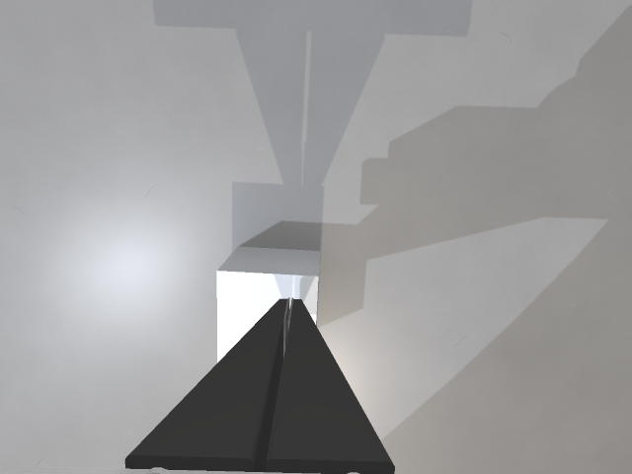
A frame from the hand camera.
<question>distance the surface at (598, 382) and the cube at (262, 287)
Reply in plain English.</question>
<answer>My estimate is 181 millimetres.</answer>
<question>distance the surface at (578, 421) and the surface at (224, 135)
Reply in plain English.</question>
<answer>My estimate is 231 millimetres.</answer>
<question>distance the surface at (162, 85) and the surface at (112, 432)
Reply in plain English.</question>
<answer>My estimate is 185 millimetres.</answer>
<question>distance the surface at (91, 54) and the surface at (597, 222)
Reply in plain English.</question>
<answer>My estimate is 246 millimetres.</answer>
